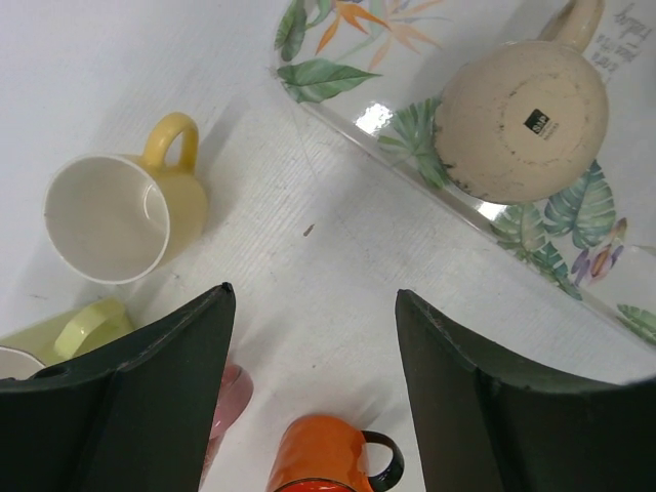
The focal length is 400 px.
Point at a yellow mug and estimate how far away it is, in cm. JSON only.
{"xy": [72, 333], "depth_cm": 26.1}
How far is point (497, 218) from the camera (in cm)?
32.3
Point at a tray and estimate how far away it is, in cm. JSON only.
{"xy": [367, 64], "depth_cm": 30.6}
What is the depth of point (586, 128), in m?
0.221
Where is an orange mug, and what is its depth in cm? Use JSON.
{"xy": [322, 453], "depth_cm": 31.7}
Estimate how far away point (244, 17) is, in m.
0.307
